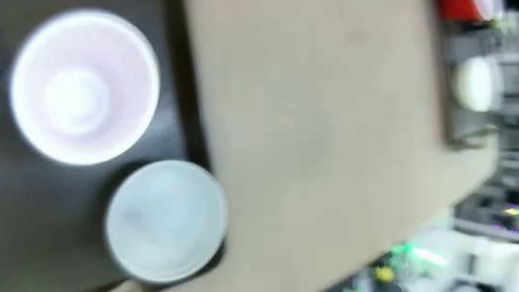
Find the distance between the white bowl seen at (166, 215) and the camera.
That's 14.3 in.

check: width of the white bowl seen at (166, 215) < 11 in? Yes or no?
yes

